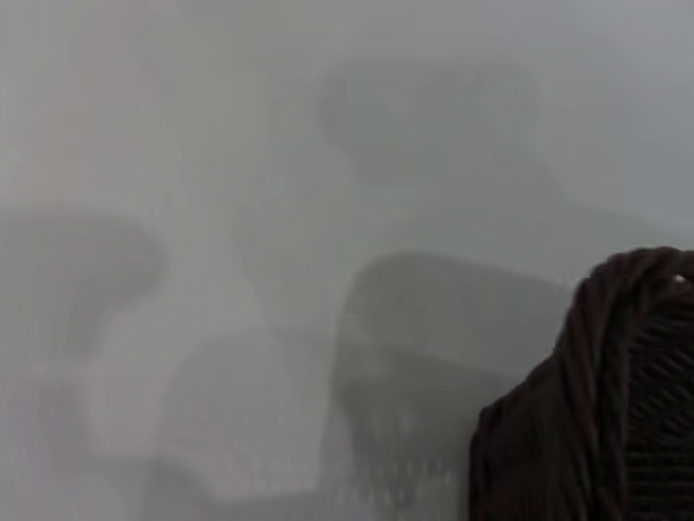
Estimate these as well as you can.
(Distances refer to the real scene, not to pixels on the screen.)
Let me check the distance from the spot at pixel column 61, row 157 to the spot at pixel column 94, row 283. Reply in plain English.

It comes to 4.7 cm.

Let me check the distance from the spot at pixel column 90, row 98 to the spot at pixel column 124, row 238. Reply in plain English.

It comes to 5.4 cm.

Let me check the distance from the spot at pixel column 55, row 137 to the spot at pixel column 59, row 132. Reply in plain English.

It comes to 0.2 cm.

the depth at the spot at pixel column 61, row 157? Reply in plain English.

It's roughly 23.3 cm from the lens.

From this vantage point, how far off is the spot at pixel column 90, row 98? Reply in plain English.

Roughly 24.2 cm from the viewpoint.

